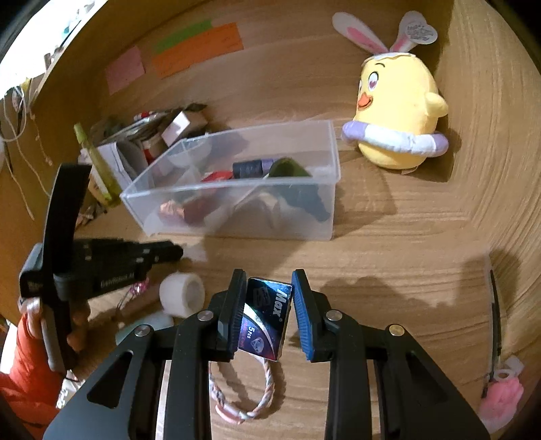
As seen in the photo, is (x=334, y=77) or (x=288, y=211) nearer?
(x=288, y=211)

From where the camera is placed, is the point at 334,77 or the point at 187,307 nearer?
the point at 187,307

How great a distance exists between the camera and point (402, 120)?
18.3 centimetres

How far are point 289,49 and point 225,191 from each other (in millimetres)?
302

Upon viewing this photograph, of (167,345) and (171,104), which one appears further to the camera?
(171,104)

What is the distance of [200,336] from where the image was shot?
6.3 cm

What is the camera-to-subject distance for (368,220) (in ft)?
0.690

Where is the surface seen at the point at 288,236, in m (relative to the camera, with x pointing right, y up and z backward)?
(0.023, -0.012, -0.213)

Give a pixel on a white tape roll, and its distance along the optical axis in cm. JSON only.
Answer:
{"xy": [182, 294], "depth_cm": 14.8}

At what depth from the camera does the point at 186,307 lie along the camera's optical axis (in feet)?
0.477

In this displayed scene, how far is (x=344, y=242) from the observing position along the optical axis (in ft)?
0.645

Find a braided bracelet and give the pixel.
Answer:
(267, 392)

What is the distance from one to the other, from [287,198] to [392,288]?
0.120 m

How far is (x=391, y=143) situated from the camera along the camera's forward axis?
0.622 feet

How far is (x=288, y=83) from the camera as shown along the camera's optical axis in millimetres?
320

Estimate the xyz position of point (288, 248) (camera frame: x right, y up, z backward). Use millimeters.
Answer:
(22, -23, -208)

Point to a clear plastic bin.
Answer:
[333, 158]

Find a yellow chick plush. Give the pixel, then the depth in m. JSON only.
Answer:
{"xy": [399, 111], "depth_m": 0.182}

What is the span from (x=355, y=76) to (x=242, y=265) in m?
0.361

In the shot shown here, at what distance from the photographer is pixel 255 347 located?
0.098 meters
